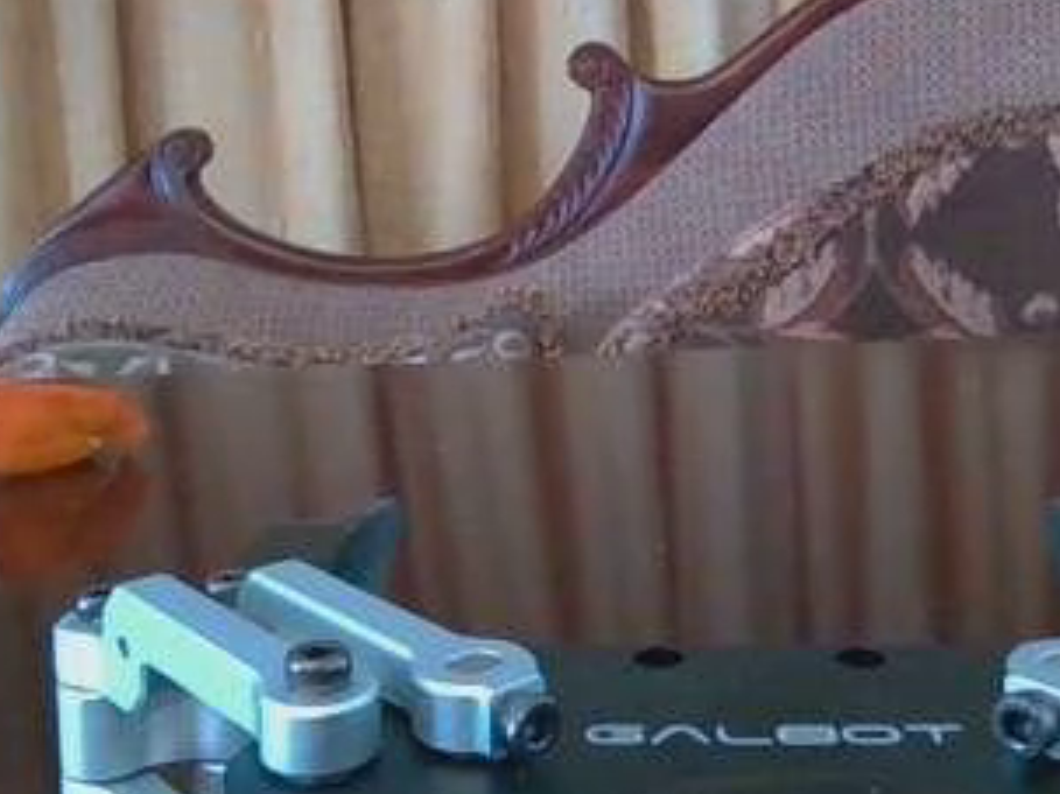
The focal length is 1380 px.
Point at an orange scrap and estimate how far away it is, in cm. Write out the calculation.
Location: (43, 424)
Edges: (45, 379), (45, 473)
Apparent size = 473 - 379 = 94 px
Physical size: about 3.2 cm
Distance from the camera = focal length * physical size / apparent size = 1380 * 3.2 / 94 = 47.0 cm
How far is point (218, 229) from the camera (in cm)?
180.9
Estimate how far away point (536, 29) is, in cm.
230.8
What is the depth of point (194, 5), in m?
2.340
